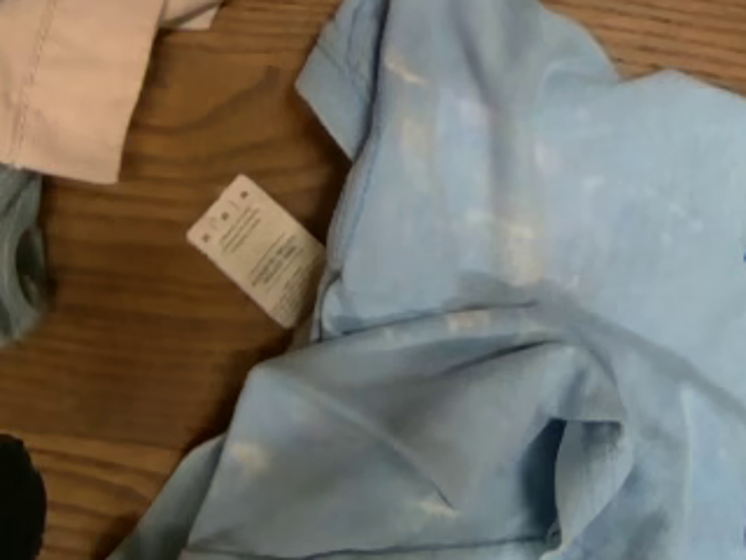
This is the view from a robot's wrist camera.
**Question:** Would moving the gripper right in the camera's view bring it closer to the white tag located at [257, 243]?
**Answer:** no

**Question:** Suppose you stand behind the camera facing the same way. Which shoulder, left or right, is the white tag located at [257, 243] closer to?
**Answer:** left

